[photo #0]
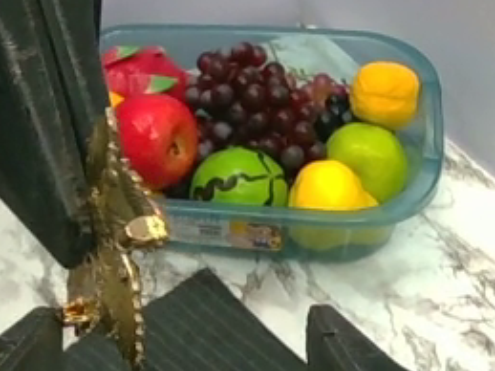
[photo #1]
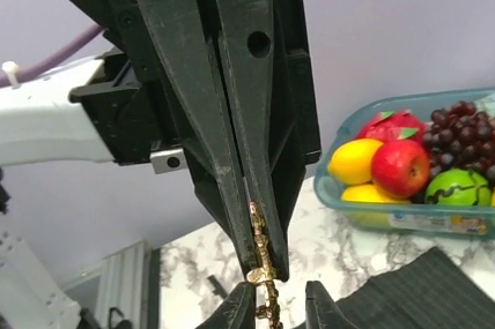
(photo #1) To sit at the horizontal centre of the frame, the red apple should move left.
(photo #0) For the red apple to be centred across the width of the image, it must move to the right.
